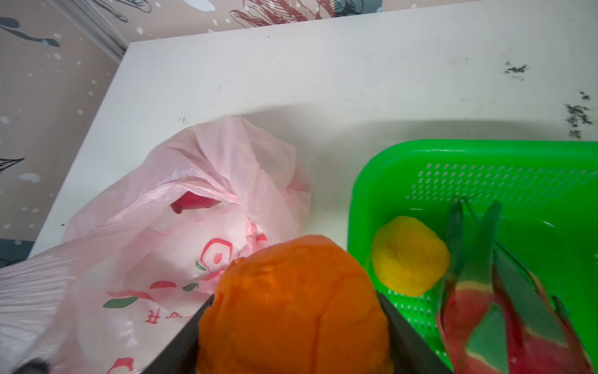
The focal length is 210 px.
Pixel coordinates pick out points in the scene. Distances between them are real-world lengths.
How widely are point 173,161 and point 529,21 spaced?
1.784 ft

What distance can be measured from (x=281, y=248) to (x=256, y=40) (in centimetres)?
47.0

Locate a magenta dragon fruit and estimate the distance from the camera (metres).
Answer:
[479, 326], 0.162 metres

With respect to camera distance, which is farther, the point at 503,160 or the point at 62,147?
the point at 62,147

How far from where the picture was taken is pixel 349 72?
0.359 m

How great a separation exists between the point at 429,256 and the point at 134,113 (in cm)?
56.0

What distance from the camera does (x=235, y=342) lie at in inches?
2.42

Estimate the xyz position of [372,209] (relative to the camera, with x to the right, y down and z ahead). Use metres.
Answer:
(0.074, 0.024, 0.210)

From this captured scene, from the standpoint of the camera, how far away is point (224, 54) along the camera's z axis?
439 millimetres

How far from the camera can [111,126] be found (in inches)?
17.35

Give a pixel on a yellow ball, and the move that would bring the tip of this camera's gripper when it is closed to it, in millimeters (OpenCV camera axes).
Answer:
[409,256], offset (102, 11, 96)

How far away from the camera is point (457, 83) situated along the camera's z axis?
0.312 m

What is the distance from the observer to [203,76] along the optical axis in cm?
43.1

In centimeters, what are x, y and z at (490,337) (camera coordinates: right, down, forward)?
(14.3, 10.6, 15.5)

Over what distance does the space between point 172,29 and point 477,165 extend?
25.31 inches

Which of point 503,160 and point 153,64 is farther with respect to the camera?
point 153,64

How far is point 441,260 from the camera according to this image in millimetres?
191

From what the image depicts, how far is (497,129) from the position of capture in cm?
27.9
